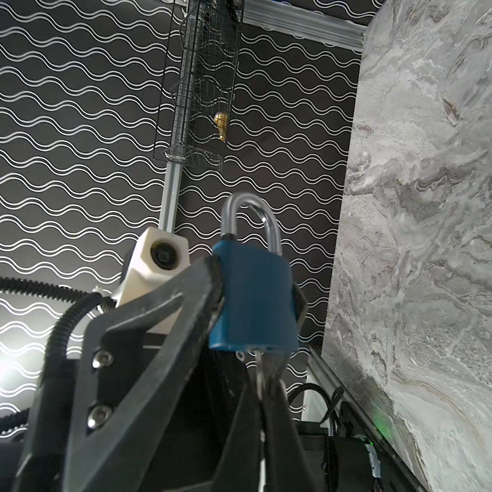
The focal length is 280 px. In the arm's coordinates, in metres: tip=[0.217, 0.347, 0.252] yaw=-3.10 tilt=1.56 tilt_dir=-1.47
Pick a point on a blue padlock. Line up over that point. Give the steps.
Blue padlock: at (256, 323)
Spot straight below the gripper: (259, 396)
Offset right in the picture ≈ 0.020 m
Offset up in the picture ≈ 0.011 m
Picture right, in the arm's axes = (cos(yaw), sin(yaw)) = (cos(-3.10), sin(-3.10)) = (-0.999, -0.042)
Picture up, in the arm's axes = (-sin(yaw), cos(yaw)) = (0.042, -0.999)
Move = offset right × picture right + offset up × picture up = 0.020 × (-0.999, -0.042) + 0.011 × (0.042, -0.999) = (-0.020, -0.012) m
Goal = tip + move = (0.217, 0.347) + (-0.020, -0.012) = (0.197, 0.335) m
Distance to move = √((-0.020)² + (-0.012)²) = 0.023 m
Lined up before moving (within 0.02 m)? 0.023 ≥ 0.02, so no
